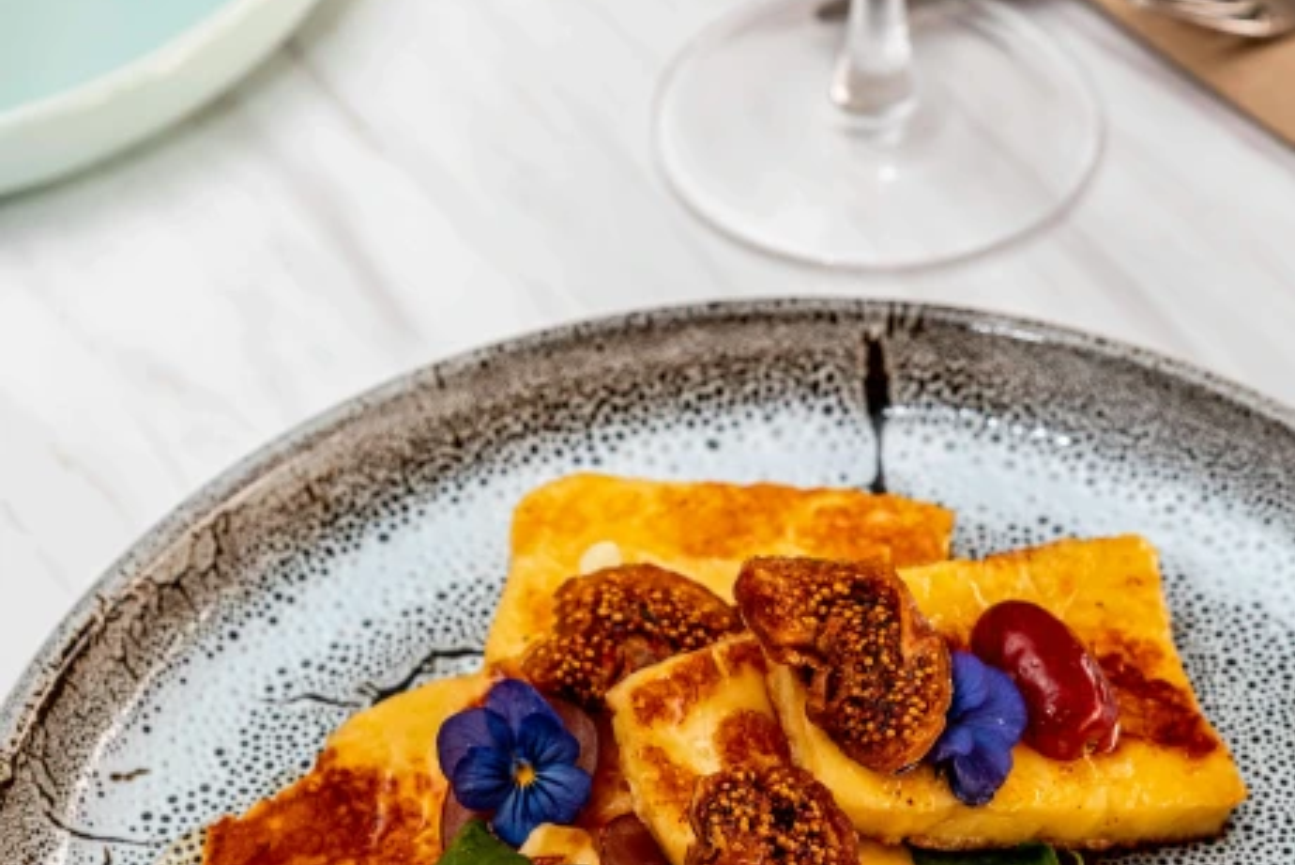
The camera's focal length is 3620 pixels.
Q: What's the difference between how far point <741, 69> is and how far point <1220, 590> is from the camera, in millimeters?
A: About 135 mm.
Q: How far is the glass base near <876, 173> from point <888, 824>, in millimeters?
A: About 206 mm.
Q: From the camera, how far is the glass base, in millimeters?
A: About 697 mm.
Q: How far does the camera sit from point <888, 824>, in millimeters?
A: About 524 mm.
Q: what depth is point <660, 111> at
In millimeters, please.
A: About 711 mm.
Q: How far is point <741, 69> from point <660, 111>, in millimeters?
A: About 20 mm.
